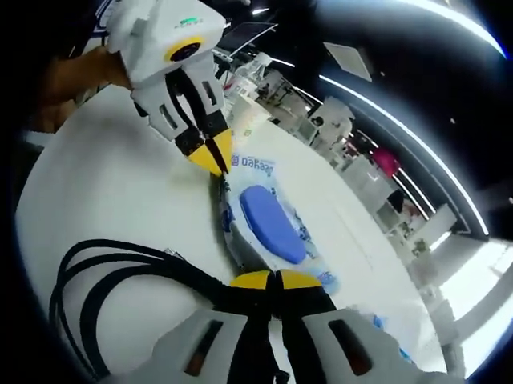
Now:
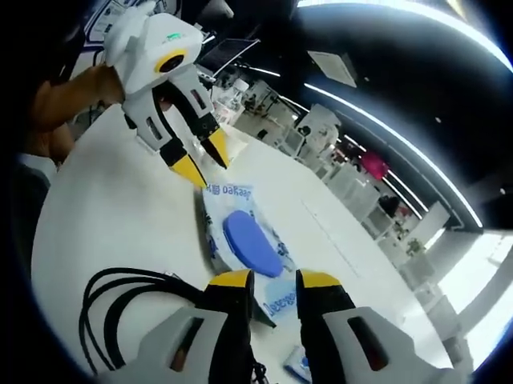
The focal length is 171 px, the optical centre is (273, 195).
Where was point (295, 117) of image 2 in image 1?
[308, 108]
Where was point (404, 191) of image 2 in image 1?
[413, 190]
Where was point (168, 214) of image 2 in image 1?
[176, 183]
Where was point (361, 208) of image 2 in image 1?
[371, 203]
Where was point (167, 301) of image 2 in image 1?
[166, 287]
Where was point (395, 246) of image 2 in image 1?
[402, 244]
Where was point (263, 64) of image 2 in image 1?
[278, 53]
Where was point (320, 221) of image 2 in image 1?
[337, 209]
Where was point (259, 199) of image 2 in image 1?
[280, 178]
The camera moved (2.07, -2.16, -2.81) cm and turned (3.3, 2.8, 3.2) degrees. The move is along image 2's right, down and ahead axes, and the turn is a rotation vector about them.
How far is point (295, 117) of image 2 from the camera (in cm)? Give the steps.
Same point in image 1: (308, 108)
Lens distortion: too large to triangulate
Depth by eye ≈ 486.1 cm
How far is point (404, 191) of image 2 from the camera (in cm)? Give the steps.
Same point in image 1: (413, 190)
Lens distortion: too large to triangulate
Depth by eye ≈ 420.2 cm
